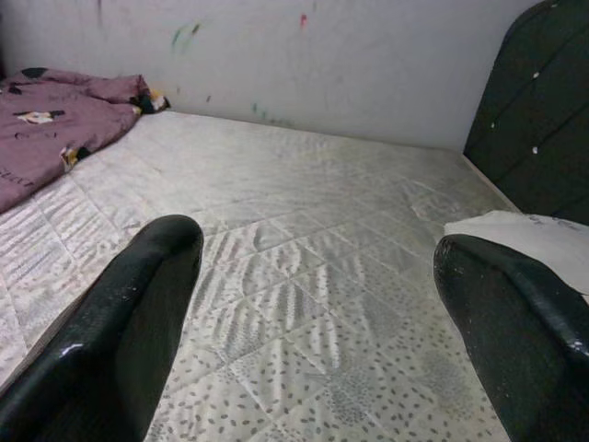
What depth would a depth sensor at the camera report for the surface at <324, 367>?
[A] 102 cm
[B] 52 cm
[B] 52 cm
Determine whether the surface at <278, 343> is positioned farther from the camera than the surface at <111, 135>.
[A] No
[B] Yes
[A] No
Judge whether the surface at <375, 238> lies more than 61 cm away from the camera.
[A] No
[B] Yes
[B] Yes
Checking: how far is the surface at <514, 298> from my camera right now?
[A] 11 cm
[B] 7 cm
[B] 7 cm
